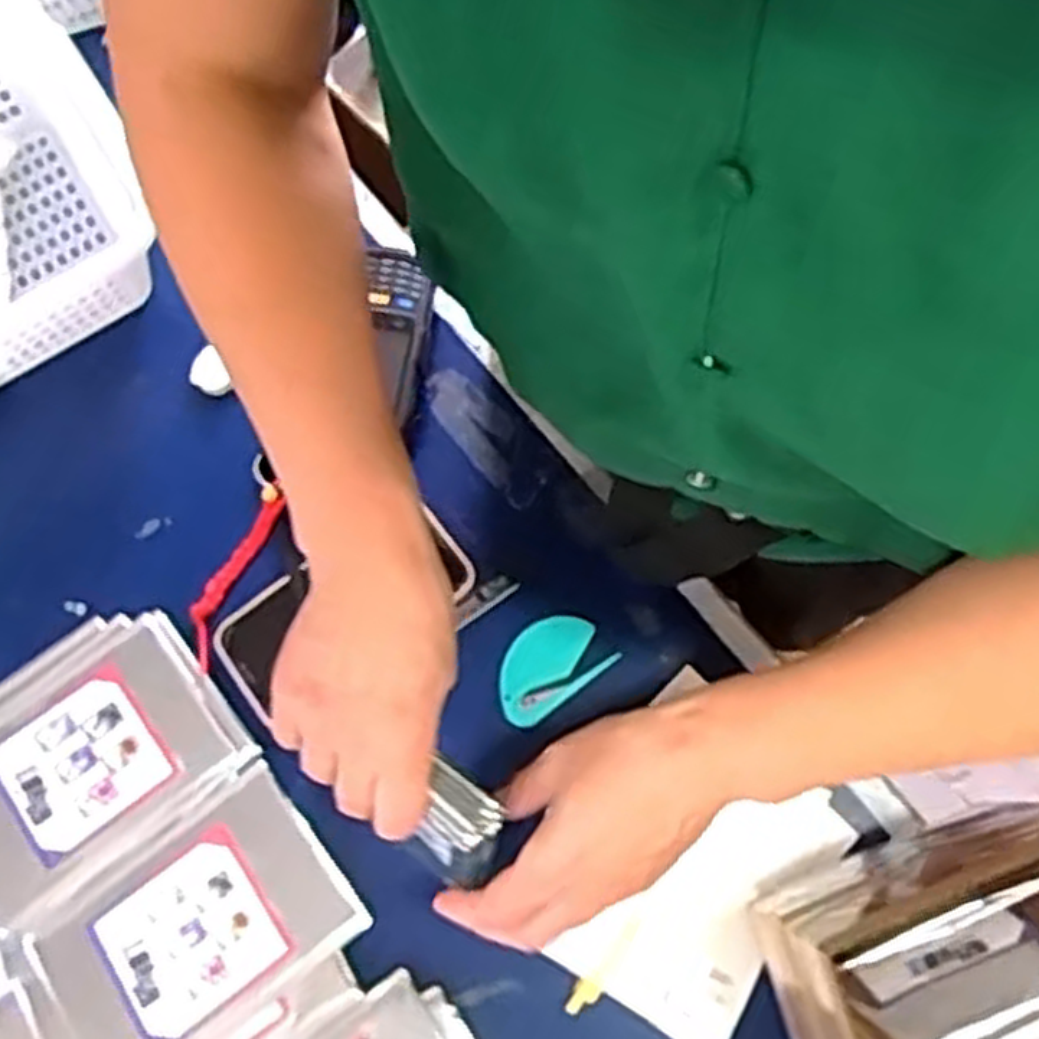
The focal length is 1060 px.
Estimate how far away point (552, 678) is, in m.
0.624
